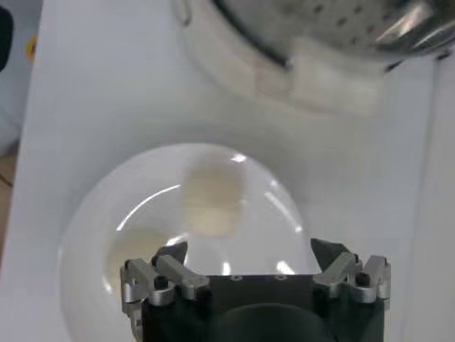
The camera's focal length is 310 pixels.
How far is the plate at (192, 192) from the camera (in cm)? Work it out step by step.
Real span ≈ 29.0 cm
Edges: (57, 276), (286, 191)
Apparent span = √((286 - 57)² + (276 - 191)²) = 244 px
Depth = focal length · real span / apparent span = 310 · 29.0 / 244 = 36.8 cm
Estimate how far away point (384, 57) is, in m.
0.234
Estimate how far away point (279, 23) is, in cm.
23.1
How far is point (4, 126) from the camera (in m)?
0.800
